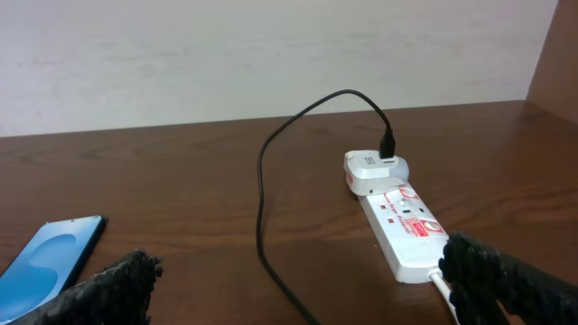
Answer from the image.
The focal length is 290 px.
- Give me the in-plane correction for aiming the gripper at the phone.
- 0.245 m to the left; 0.150 m down
- Determine the axial distance between the fingertips and the phone.
- approx. 0.145 m
